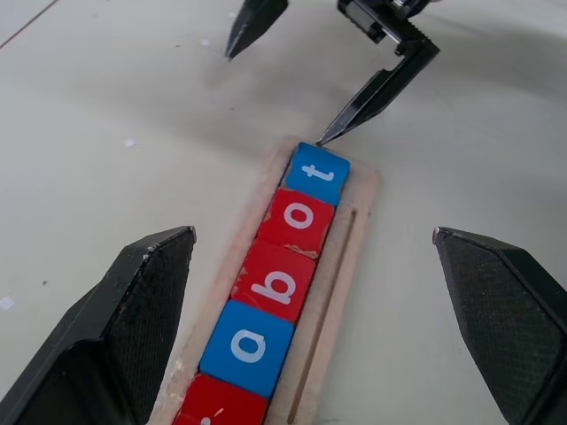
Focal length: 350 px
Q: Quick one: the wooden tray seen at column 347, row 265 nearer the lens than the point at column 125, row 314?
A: no
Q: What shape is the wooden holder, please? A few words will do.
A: Long and narrow, with rounded corners
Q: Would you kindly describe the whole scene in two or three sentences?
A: A row of red and blue pieces marked with white lowercase letters sits in a narrow wooden holder on a pale surface. Black gripper fingers reach in from the lower left and right edges. At the top, another dark gripper-like device has a pointed tip close to the end of the row.
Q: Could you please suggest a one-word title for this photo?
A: Lettering
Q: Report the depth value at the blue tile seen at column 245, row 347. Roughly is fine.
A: 15 cm.
